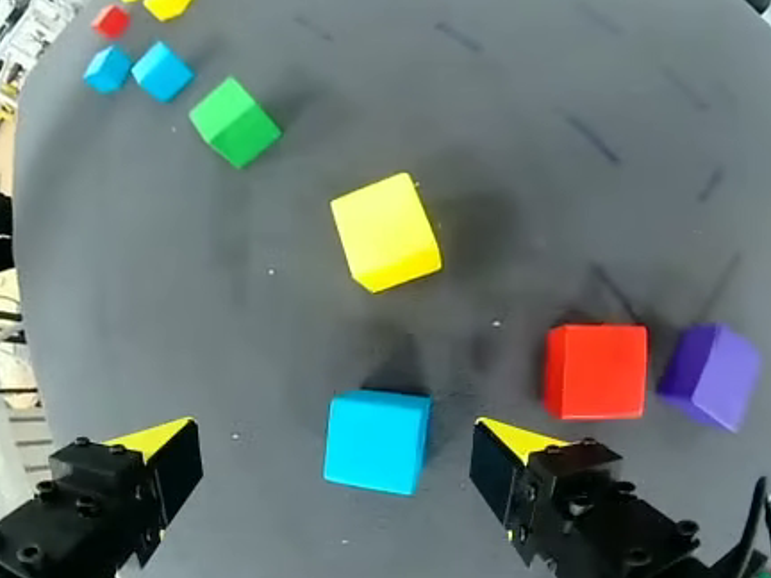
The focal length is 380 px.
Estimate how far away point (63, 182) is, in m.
0.25
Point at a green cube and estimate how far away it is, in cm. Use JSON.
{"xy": [227, 118], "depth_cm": 15.6}
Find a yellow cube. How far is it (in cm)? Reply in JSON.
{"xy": [391, 247], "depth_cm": 12.2}
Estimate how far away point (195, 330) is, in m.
0.18
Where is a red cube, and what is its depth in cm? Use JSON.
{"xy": [596, 363], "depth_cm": 9.6}
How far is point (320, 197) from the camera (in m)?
0.17
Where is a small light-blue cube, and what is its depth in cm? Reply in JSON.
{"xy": [161, 72], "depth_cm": 19.6}
